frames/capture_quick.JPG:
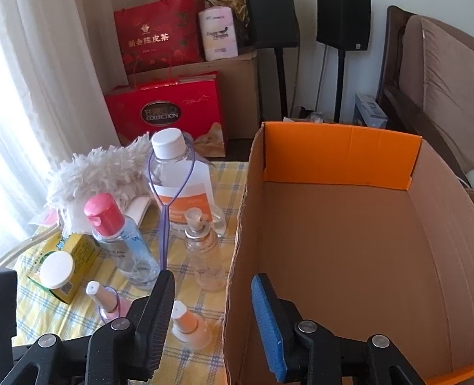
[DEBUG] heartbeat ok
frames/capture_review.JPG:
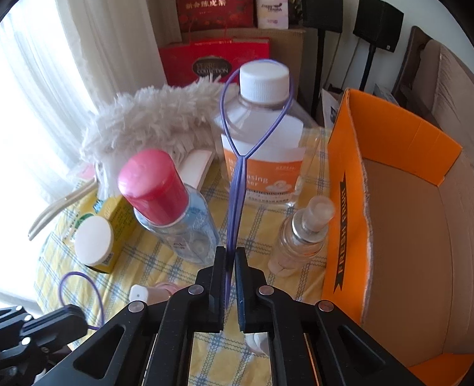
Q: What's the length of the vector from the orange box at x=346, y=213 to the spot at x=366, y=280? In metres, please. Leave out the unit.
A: 0.067
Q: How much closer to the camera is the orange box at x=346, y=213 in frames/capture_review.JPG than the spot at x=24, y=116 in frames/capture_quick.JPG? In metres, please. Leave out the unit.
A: 0.191
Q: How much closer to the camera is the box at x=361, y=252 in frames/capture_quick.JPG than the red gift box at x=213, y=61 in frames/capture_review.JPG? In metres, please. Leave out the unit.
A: 0.180
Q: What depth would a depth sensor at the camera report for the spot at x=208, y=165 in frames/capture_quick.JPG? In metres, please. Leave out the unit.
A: 0.262
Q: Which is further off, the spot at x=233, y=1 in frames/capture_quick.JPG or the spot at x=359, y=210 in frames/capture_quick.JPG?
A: spot at x=233, y=1 in frames/capture_quick.JPG
